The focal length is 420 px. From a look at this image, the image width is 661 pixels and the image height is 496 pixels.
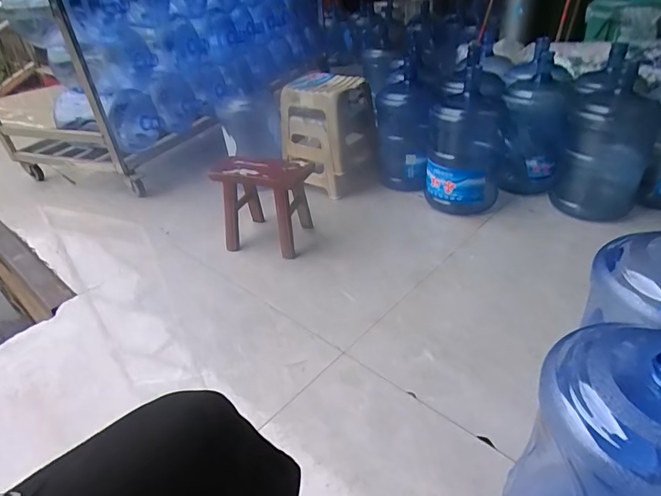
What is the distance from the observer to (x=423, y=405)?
3.014 ft

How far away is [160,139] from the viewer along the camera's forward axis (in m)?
1.833

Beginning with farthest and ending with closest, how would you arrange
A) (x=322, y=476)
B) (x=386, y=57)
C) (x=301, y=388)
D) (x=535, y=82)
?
1. (x=386, y=57)
2. (x=535, y=82)
3. (x=301, y=388)
4. (x=322, y=476)

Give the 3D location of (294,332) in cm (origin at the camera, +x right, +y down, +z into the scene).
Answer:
(-9.6, 22.4, 112.7)

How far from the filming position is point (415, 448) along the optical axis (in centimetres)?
82.4

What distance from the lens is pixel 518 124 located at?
5.170ft

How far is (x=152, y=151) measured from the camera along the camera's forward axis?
1.875m

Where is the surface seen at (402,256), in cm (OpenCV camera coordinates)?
(23.2, 2.7, 135.5)

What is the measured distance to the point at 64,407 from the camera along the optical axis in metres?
1.027

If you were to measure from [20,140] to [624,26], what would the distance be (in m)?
3.023

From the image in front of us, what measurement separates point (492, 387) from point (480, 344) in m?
0.112

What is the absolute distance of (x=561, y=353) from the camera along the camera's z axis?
56.5 cm

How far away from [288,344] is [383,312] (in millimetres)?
280

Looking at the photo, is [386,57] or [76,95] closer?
[76,95]

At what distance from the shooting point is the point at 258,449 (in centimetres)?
40.9

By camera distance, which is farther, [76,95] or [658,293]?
[76,95]

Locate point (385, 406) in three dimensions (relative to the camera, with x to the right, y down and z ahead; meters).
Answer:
(0.118, 0.339, 0.904)

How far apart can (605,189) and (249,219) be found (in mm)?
1289

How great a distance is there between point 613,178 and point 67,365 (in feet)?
6.008

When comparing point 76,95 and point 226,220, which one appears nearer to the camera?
point 226,220

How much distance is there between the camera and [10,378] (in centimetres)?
106.2

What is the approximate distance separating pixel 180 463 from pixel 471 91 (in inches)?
58.00

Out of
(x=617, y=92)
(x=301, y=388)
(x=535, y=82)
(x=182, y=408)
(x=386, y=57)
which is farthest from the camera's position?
(x=386, y=57)
